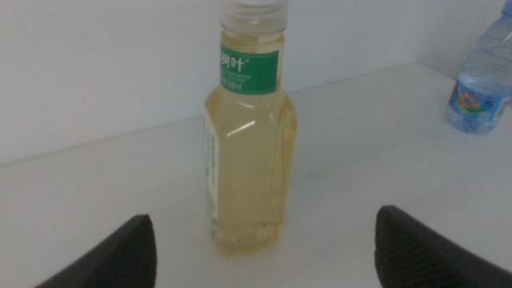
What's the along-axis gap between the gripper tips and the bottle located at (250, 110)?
121 mm

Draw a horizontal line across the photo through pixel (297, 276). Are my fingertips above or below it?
above

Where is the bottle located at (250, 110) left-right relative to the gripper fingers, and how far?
7 mm to the left

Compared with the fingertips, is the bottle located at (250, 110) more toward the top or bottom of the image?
top

